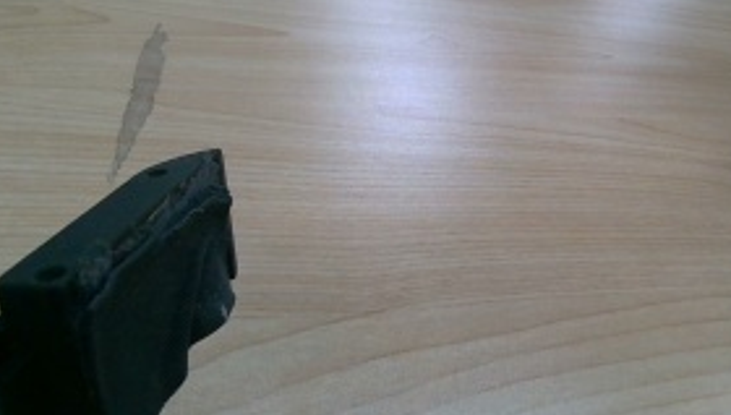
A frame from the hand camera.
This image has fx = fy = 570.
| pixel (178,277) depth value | 79 millimeters |
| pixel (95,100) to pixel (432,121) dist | 122 millimeters |
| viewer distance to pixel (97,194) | 179 millimeters |
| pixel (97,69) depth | 219 millimeters |
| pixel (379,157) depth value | 208 millimeters |
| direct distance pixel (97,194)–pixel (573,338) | 148 millimeters |
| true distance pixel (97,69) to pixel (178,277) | 170 millimeters |
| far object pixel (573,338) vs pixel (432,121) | Pixel (432,121) |
